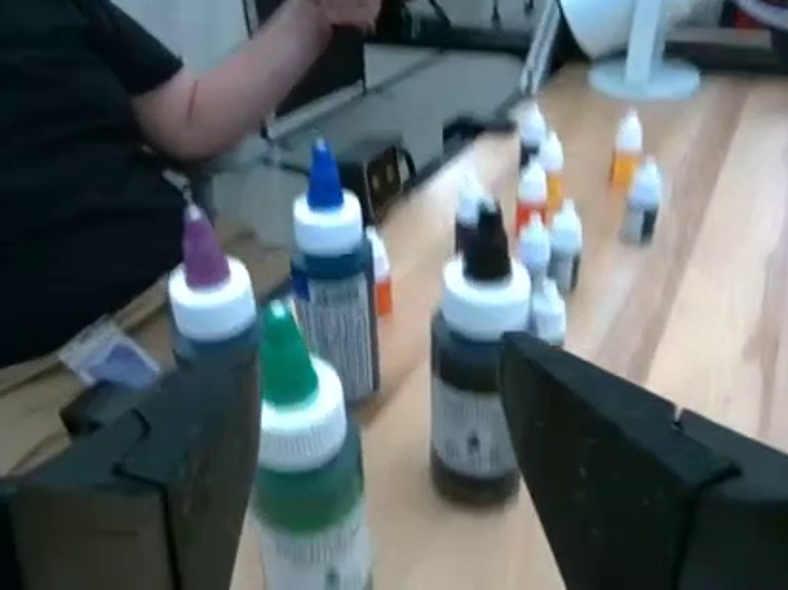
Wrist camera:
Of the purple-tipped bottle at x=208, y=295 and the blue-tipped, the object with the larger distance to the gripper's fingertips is the blue-tipped.
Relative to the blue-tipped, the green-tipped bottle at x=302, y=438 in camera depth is closer.
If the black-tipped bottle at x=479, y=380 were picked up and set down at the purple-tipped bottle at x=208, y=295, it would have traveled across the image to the left.
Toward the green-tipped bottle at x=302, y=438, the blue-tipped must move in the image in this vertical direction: down.
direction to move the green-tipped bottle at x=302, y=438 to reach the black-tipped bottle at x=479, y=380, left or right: right
